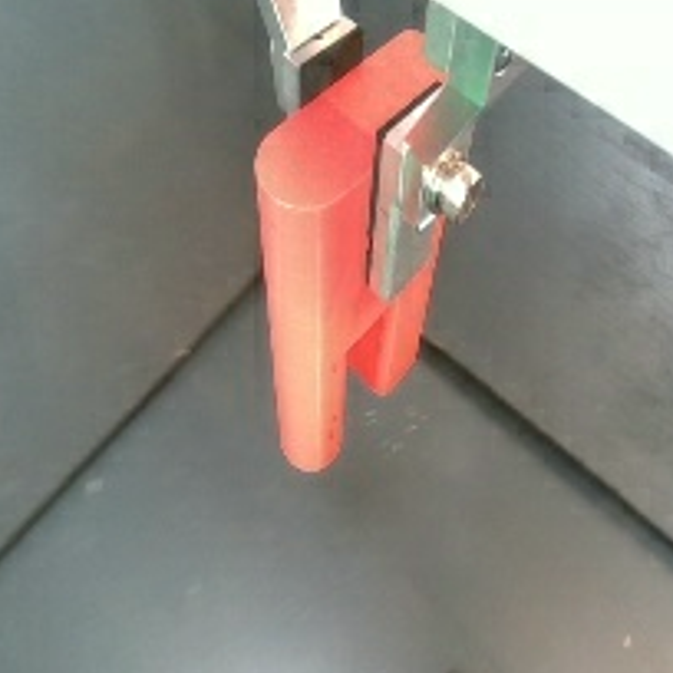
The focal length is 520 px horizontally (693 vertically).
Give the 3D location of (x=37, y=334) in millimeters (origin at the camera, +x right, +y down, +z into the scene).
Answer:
(-166, -1, 281)

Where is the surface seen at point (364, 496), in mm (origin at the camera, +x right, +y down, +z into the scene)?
(16, 67, 291)

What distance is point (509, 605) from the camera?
0.264 metres

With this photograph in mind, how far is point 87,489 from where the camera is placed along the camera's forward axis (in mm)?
296

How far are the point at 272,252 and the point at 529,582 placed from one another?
21.1 cm

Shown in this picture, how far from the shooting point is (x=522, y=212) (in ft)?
0.974

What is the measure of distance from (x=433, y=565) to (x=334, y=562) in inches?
2.05

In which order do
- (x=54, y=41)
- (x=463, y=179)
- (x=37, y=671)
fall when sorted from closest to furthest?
1. (x=463, y=179)
2. (x=37, y=671)
3. (x=54, y=41)

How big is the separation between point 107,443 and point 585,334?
280 millimetres

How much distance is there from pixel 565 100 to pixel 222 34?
0.213 metres

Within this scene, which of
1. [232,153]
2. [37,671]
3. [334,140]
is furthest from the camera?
[232,153]

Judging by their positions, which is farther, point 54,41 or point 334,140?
point 54,41

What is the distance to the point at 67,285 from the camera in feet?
0.947

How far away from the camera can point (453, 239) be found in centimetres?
31.7

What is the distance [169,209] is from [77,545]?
157 millimetres

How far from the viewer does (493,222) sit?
0.305 metres

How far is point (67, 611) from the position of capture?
26.7 centimetres

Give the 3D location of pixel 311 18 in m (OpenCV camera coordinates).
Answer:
(-0.006, -0.061, 0.132)

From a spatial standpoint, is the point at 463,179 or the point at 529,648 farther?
the point at 529,648

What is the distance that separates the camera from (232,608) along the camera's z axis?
0.872 ft

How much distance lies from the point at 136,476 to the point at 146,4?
0.213 m

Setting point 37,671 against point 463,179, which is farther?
point 37,671

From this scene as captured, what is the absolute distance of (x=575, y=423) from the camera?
0.935 ft
